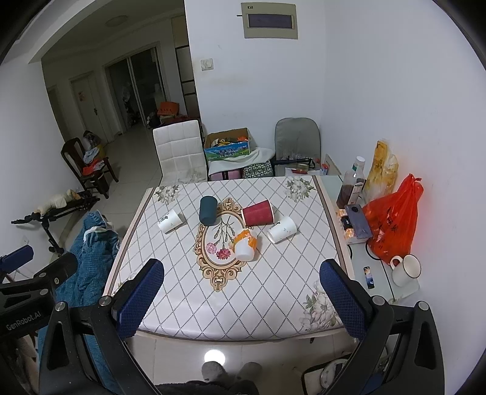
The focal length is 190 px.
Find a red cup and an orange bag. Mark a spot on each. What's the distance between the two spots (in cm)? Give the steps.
Red cup: at (257, 214), depth ≈ 69.8 cm
Orange bag: at (392, 215), depth ≈ 50.3 cm
Offset across the image ≈ 47.5 cm
Depth offset = 69.8 - 50.3 = 19.5 cm
Distance = sqrt(offset across the image^2 + depth offset^2) = sqrt(47.5^2 + 19.5^2) = 51.3 cm
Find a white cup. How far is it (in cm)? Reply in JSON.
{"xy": [171, 220], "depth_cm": 72.1}
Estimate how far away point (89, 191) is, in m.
2.081
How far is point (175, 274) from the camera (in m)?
0.613
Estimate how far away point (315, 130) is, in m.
1.437
